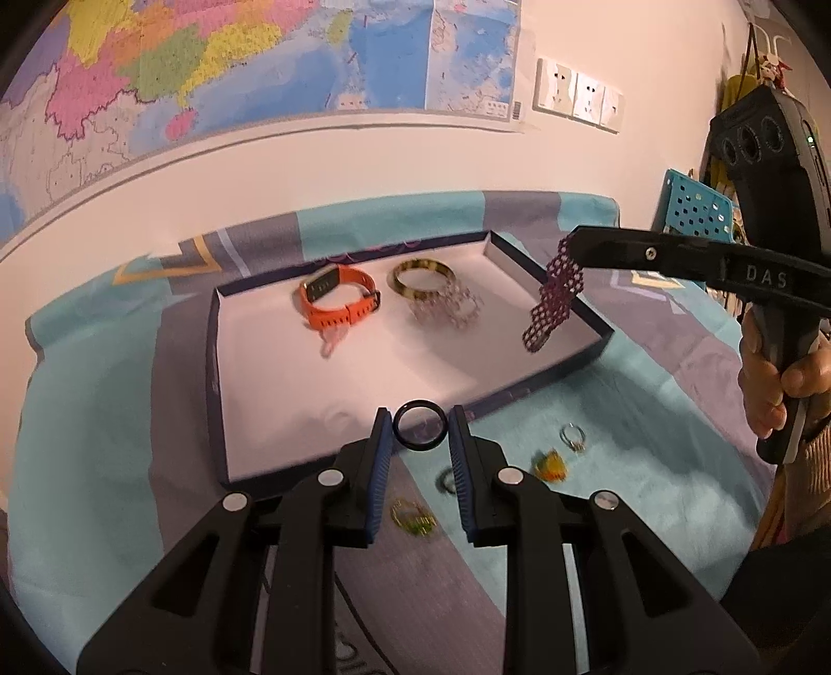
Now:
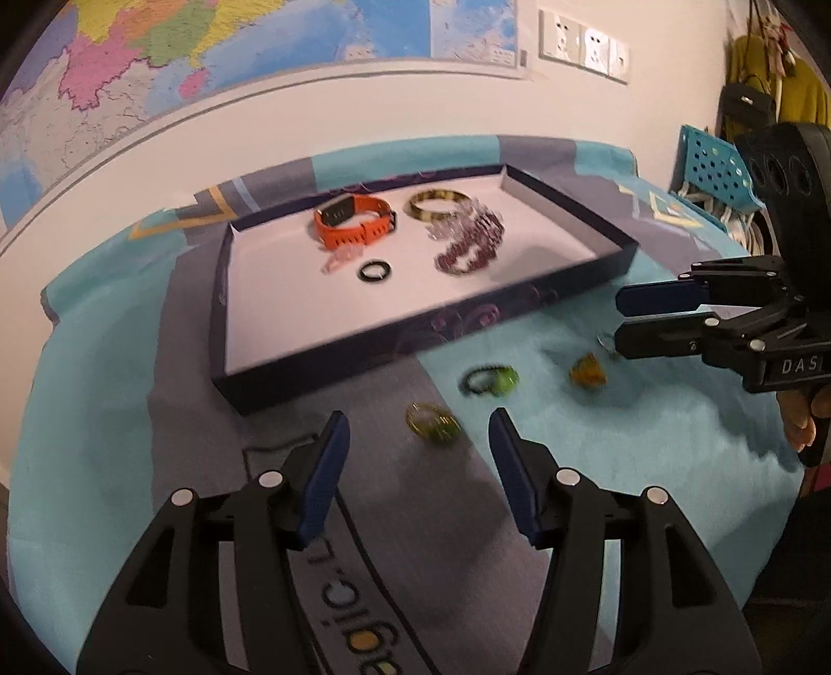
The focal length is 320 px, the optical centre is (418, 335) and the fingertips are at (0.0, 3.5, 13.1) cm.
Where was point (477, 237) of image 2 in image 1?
[457, 323]
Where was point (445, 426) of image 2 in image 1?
[425, 525]
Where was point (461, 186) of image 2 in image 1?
[445, 255]
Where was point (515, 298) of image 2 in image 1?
[489, 403]
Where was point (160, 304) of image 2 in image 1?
[149, 361]
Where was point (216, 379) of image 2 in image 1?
[221, 482]
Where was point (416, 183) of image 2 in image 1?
[400, 252]
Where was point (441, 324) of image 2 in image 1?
[421, 431]
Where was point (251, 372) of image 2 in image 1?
[252, 479]
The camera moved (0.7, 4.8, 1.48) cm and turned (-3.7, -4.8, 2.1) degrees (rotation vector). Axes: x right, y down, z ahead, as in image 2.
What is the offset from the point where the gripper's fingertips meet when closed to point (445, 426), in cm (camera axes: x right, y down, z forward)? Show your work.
Match in image 1: (425, 525)
Lens distortion: too large to triangulate
Depth: about 13.4 cm
Right of the camera = (x - centre x) * depth / focal length = (445 - 418) * 13.4 / 320 = 1.1 cm
Down from the camera = (y - centre y) * depth / focal length = (426 - 335) * 13.4 / 320 = 3.8 cm
Offset = (right, down, depth) - fingertips = (1.1, 3.8, 13.4) - (0.0, 3.5, 13.1) = (1.1, 0.3, 0.3) cm
Between the fingers? yes
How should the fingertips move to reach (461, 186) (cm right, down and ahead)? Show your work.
Match in image 1: (445, 255)
Lens distortion: too large to triangulate
Depth: about 31.0 cm
Right of the camera: about 4.6 cm
Down from the camera: about -15.7 cm
Offset = (right, down, depth) - fingertips = (4.6, -15.7, 31.0) - (0.0, 3.5, 13.1) = (4.6, -19.2, 17.9) cm
Between the fingers? no
